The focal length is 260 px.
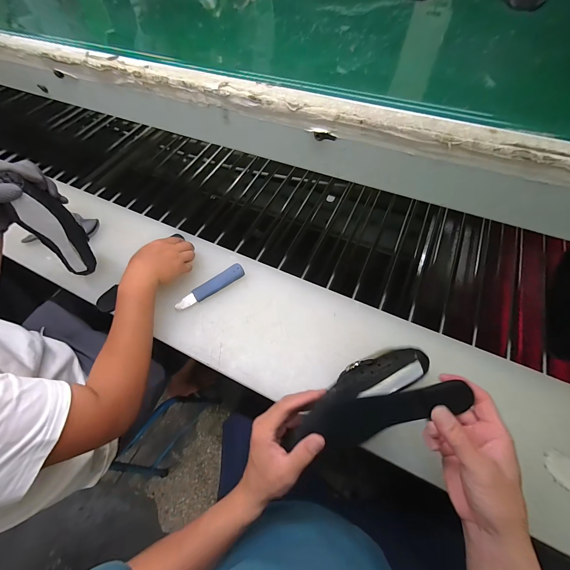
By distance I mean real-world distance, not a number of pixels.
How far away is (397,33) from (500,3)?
0.766ft

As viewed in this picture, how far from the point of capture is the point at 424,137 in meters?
0.28

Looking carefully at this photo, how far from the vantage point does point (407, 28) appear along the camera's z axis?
45.0cm

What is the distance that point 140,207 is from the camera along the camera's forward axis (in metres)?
0.75

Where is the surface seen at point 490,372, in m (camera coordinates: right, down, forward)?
(0.362, 0.155, 0.460)

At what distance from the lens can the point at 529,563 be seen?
0.25 meters

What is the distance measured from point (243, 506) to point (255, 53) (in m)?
0.67

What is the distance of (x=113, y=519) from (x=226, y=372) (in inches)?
38.41

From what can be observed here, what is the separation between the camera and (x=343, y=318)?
51.5 cm

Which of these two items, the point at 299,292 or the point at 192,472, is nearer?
the point at 299,292

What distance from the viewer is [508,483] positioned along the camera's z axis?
0.857 feet

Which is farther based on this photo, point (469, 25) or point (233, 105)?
point (469, 25)

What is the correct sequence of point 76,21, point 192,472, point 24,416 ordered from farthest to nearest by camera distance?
point 76,21 → point 192,472 → point 24,416

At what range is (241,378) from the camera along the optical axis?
0.47 metres

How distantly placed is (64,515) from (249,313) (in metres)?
1.16

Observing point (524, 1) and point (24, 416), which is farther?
point (524, 1)

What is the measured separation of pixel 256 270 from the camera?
587mm

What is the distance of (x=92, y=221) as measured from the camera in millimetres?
654

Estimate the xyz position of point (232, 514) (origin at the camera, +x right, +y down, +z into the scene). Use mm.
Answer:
(-68, 295, 336)

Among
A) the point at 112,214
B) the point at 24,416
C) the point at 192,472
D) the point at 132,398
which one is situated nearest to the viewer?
the point at 24,416

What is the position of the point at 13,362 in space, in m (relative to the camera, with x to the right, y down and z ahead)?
(-0.430, 0.122, 0.414)

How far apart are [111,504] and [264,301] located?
3.495 ft

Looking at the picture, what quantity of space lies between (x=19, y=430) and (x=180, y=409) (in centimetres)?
90.9
